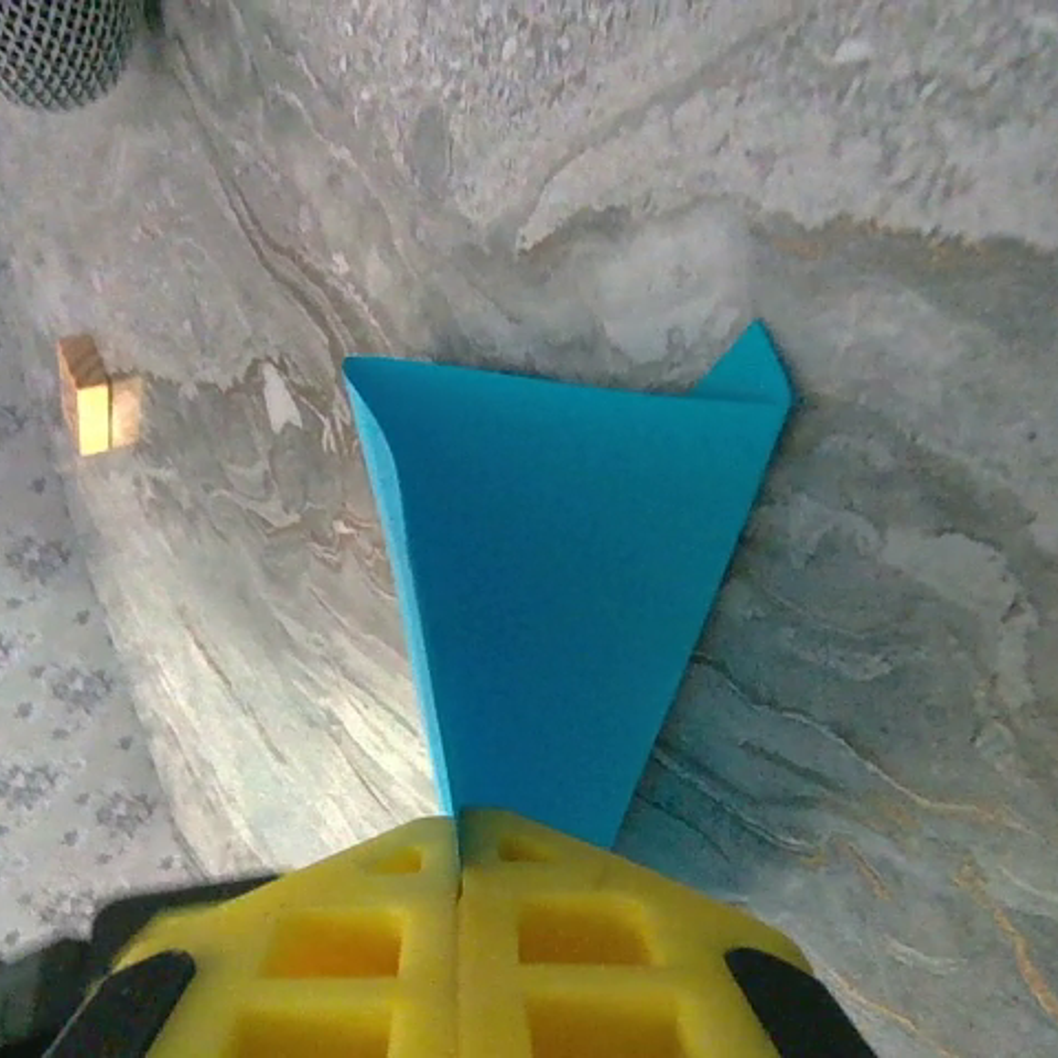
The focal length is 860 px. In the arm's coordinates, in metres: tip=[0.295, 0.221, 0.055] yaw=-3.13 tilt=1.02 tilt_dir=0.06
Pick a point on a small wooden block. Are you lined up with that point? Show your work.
Small wooden block: at (98, 402)
Going straight down, the gripper lands at: (727, 717)
Offset right in the image ≈ -0.348 m
Offset up in the image ≈ -0.052 m (measured in the arm's xy plane; from this camera angle, the point appears above the landing spot)
Image right, in the arm's axes = (cos(yaw), sin(yaw)) = (cos(-3.13), sin(-3.13)) = (-1.000, -0.012)
Image up, in the arm's axes = (-sin(yaw), cos(yaw)) = (0.012, -1.000)
Move = offset right × image right + offset up × image up = -0.348 × (-1.000, -0.012) + (-0.052) × (0.012, -1.000) = (0.347, 0.056) m
Target = tip + move = (0.295, 0.221) + (0.347, 0.056) = (0.642, 0.277) m
Distance to move = √(0.347² + 0.056²) = 0.351 m
Lined up (within 0.02 m)? 0.351 ≥ 0.02, so no
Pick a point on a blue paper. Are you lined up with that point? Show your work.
Blue paper: at (563, 519)
Going straight down, the gripper lands at: (727, 717)
Offset right in the image ≈ -0.016 m
Offset up in the image ≈ 0.027 m
Image right, in the arm's axes = (cos(yaw), sin(yaw)) = (cos(-3.13), sin(-3.13)) = (-1.000, -0.012)
Image up, in the arm's axes = (-sin(yaw), cos(yaw)) = (0.012, -1.000)
Move = offset right × image right + offset up × image up = -0.016 × (-1.000, -0.012) + 0.027 × (0.012, -1.000) = (0.016, -0.027) m
Target = tip + move = (0.295, 0.221) + (0.016, -0.027) = (0.311, 0.194) m
Distance to move = √(0.016² + (-0.027)²) = 0.031 m
Lined up (within 0.02 m)? 0.031 ≥ 0.02, so no
